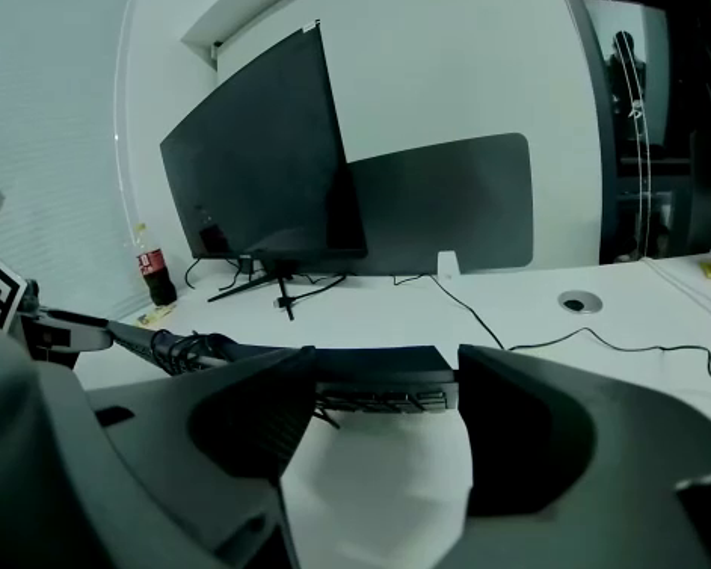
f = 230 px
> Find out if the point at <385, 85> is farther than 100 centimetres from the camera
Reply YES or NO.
NO.
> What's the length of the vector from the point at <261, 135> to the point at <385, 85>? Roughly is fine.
Estimated: 40 centimetres.
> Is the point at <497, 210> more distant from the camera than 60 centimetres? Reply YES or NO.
NO.
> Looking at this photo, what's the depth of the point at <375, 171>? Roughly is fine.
It's 39 centimetres away.
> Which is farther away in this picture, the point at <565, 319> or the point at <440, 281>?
My answer is the point at <440, 281>.
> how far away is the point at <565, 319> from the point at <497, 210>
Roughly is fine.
roughly 20 centimetres
